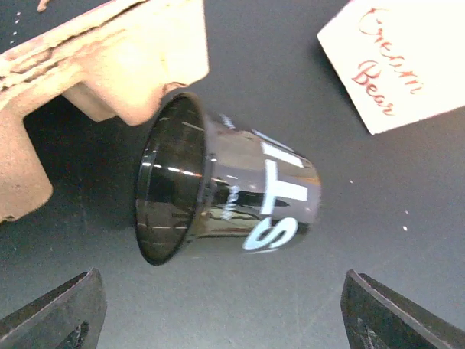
Were the wrist camera rolled upside down about its lens axis, would the brown moulded-pulp cup carrier seen at (90, 69) show up to the right or left of the glossy cup seen at (229, 203)? right
Which side of the glossy cup seen at (229, 203), left or right as the camera sees it, would you poke so that it slides closer to the brown moulded-pulp cup carrier seen at (90, 69)? right
